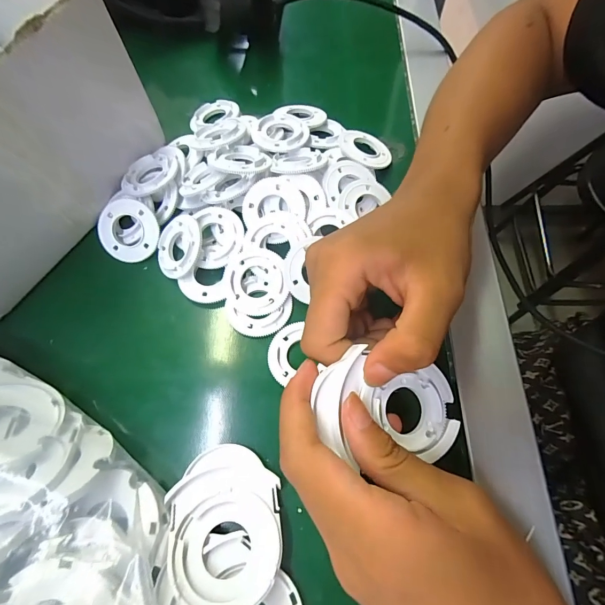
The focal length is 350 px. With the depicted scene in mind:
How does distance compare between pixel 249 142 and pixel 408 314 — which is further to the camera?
pixel 249 142

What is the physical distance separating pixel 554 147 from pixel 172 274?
1.119 m

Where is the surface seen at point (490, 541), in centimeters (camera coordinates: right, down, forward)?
(6.3, 8.0, 11.7)

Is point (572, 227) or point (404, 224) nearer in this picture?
point (404, 224)

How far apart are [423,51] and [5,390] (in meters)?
0.433

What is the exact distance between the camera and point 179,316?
0.236m

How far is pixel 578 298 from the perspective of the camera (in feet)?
3.366

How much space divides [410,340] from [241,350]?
0.389 feet

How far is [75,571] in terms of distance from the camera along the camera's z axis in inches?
5.82

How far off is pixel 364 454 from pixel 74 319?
21.0cm

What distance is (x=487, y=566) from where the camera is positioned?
11.0 centimetres

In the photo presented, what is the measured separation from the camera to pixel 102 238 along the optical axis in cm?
24.6

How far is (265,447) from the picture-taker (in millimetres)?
196

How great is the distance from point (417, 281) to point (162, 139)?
0.243 meters

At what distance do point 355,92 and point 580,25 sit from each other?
1.202 feet

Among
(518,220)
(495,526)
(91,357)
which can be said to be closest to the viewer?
(495,526)

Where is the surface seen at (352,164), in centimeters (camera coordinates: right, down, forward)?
(3.6, -10.0, 25.5)

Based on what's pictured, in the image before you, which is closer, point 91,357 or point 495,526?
point 495,526

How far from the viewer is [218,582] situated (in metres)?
0.162

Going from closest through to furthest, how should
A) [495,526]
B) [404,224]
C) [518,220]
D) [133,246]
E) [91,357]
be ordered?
[495,526] → [404,224] → [91,357] → [133,246] → [518,220]

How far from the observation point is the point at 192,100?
426mm

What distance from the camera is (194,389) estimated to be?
216 millimetres

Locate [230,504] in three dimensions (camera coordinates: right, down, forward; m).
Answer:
(-0.037, 0.104, 0.180)
